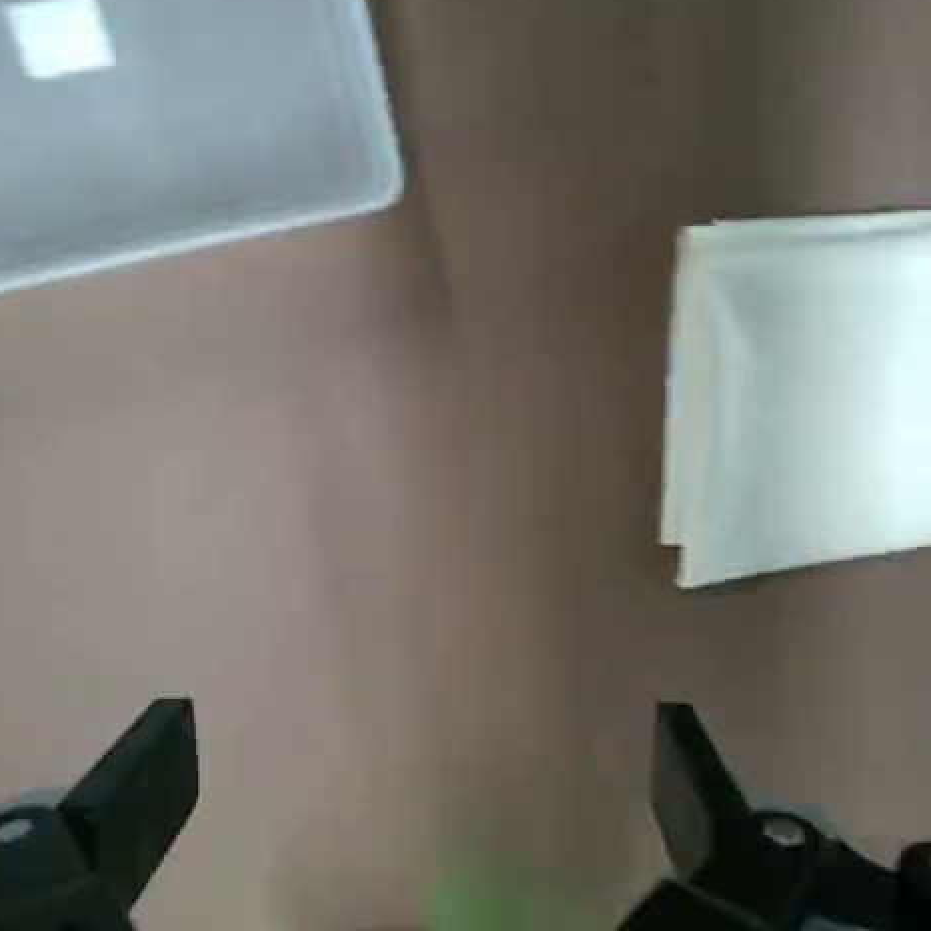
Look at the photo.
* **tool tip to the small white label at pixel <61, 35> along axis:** 29.4 centimeters
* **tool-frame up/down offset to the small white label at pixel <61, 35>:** up: 24.8 centimeters
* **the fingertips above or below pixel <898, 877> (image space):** above
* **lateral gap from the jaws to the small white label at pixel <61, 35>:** left: 22.1 centimeters
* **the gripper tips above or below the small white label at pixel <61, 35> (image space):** below
